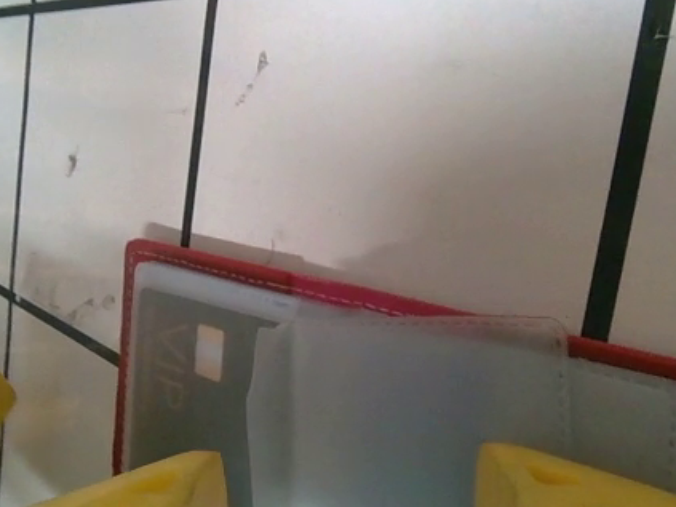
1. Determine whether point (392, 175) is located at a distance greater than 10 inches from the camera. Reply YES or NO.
NO
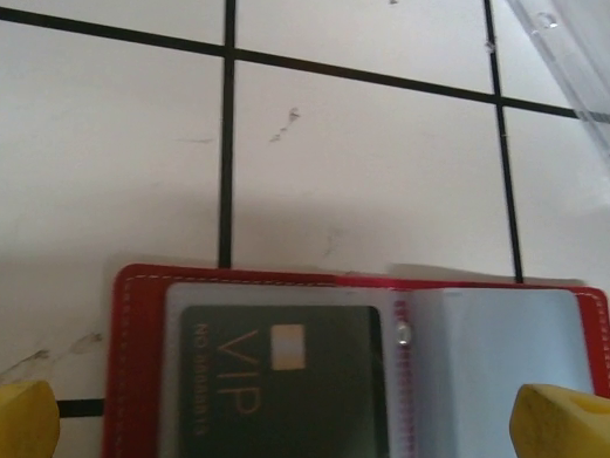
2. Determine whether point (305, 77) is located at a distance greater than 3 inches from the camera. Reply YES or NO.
YES
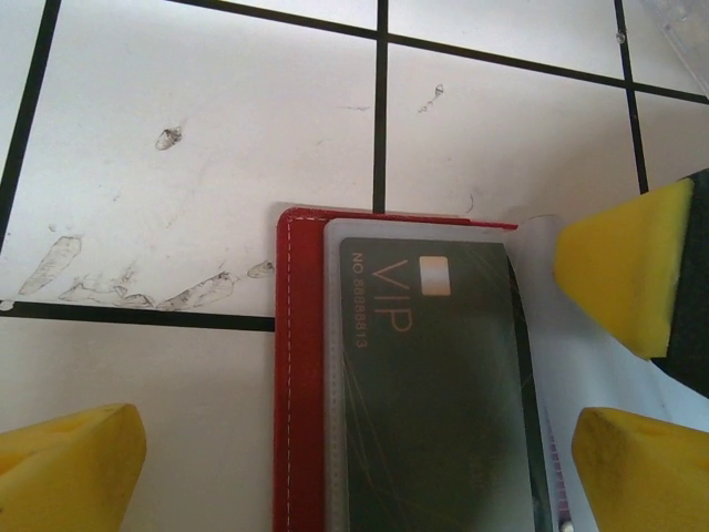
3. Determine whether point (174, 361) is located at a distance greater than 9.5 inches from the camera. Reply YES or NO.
NO
